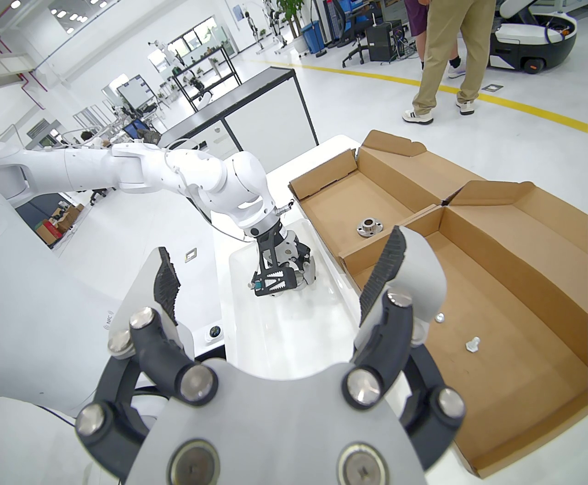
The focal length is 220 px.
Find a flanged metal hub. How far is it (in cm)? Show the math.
Pixel: (368, 227)
Edges: (358, 233), (379, 221)
Span in pixels = √((379 − 358)² + (233 − 221)²) = 24 px
Actual span ≈ 5.3 cm
Depth = focal length × actual span ÷ span in pixels = 220 × 5.3 ÷ 24 = 48.6 cm
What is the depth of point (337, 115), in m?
2.44
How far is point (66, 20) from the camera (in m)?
3.98
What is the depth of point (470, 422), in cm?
25.1
